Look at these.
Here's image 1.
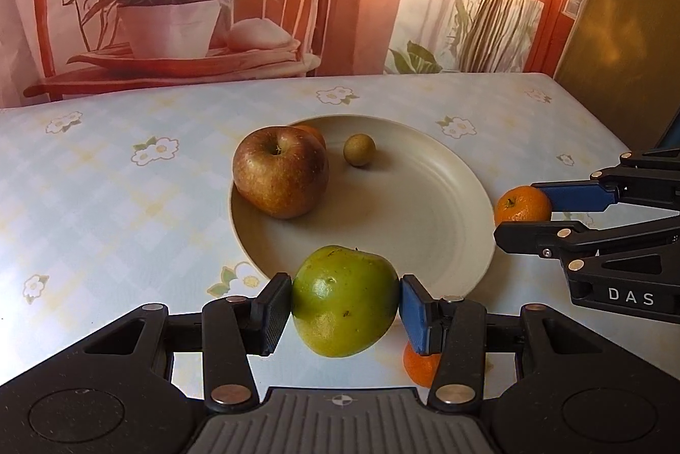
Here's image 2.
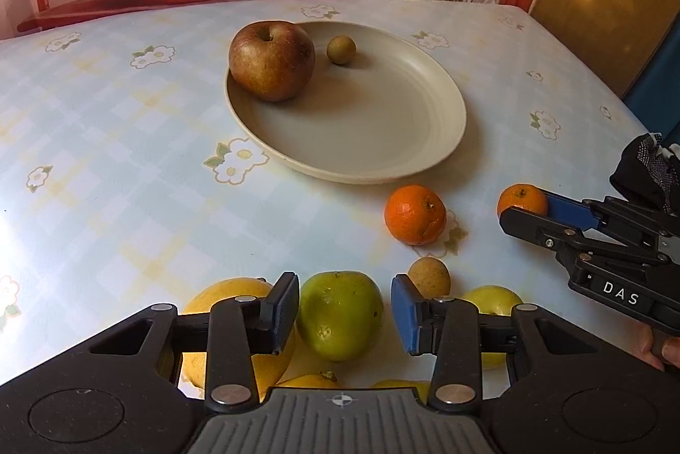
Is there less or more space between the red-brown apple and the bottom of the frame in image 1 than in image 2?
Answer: less
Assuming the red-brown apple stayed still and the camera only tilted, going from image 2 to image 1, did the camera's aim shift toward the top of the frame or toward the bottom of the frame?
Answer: toward the top of the frame
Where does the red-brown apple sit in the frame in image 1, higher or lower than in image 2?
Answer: lower
